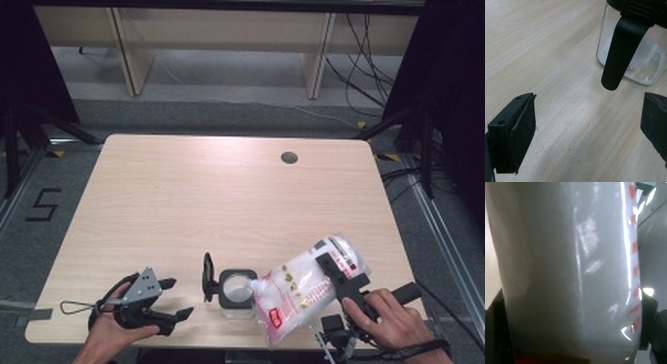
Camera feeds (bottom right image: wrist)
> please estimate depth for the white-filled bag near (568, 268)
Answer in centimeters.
6.1
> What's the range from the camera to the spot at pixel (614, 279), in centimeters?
6.8
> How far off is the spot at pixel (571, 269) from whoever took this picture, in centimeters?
6.1
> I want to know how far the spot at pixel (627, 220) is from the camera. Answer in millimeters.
64
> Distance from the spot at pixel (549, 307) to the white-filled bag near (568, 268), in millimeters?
16
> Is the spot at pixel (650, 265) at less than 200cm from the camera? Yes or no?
no
